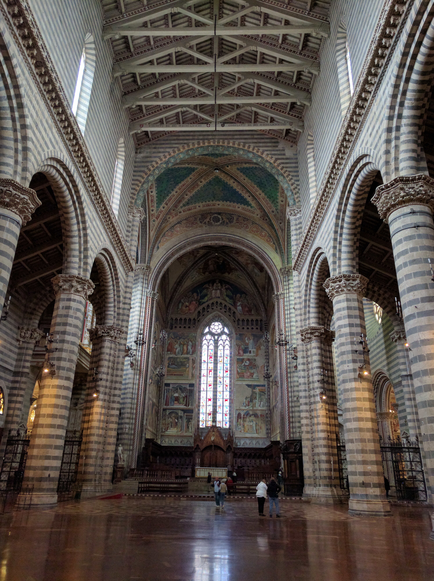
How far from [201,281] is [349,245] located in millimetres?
26020

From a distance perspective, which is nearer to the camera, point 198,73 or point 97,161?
point 97,161

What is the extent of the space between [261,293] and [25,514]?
1195 inches

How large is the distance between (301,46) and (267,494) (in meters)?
19.1

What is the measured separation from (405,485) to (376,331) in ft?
33.4

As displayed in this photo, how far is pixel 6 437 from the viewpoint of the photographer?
769 inches

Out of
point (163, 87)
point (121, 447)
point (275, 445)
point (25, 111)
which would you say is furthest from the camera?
point (275, 445)

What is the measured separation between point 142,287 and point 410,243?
2156 cm

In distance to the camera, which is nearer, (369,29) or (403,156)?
(403,156)

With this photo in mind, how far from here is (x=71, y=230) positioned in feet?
50.7

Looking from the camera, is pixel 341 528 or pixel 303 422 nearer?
pixel 341 528

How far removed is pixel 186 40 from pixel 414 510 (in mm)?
19821

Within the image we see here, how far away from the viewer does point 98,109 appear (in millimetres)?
17438

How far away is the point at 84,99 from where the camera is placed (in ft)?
52.4

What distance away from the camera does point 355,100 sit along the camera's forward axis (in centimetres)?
1291

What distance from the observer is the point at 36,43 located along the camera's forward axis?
1098 cm

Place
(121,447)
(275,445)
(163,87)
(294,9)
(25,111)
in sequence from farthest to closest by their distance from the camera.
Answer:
(275,445), (121,447), (163,87), (294,9), (25,111)

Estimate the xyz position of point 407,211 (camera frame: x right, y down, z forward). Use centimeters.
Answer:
(433, -180, 1014)

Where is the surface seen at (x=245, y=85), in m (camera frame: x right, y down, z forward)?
(1.44, -10.30, 22.50)

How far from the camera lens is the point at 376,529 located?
918 centimetres

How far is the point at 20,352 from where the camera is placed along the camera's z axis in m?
21.2

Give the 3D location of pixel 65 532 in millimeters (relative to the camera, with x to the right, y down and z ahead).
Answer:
(-2704, 4308, 7941)

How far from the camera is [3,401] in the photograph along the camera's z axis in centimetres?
2041
